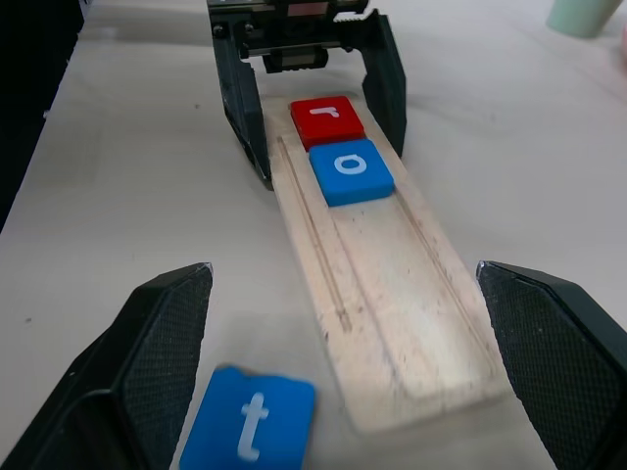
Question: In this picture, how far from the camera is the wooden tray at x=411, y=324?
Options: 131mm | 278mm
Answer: 131mm

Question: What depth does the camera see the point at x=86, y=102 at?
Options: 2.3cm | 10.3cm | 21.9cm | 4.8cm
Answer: 21.9cm

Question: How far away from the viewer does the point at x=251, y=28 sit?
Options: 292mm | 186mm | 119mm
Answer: 186mm

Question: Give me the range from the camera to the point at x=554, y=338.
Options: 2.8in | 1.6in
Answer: 2.8in

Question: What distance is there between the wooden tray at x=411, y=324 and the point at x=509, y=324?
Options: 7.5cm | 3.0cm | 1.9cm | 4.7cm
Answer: 4.7cm

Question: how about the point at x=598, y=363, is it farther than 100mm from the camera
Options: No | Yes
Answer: No

